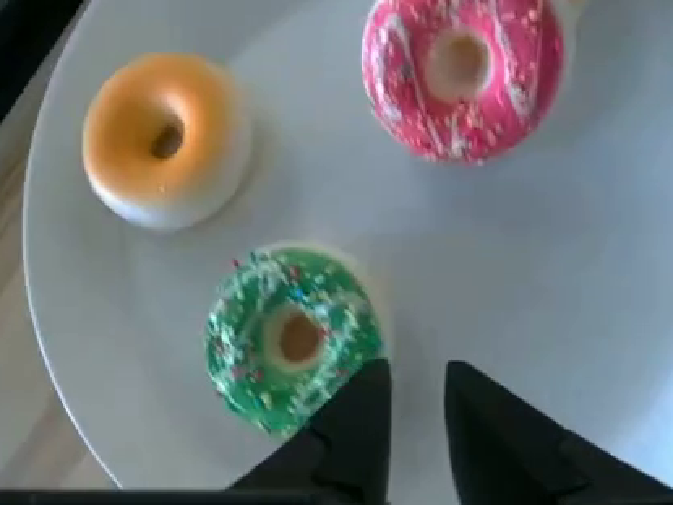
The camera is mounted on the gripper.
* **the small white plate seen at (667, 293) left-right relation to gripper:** right
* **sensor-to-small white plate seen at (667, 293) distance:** 13.1 cm
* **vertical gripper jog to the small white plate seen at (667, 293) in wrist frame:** up by 1.2 cm
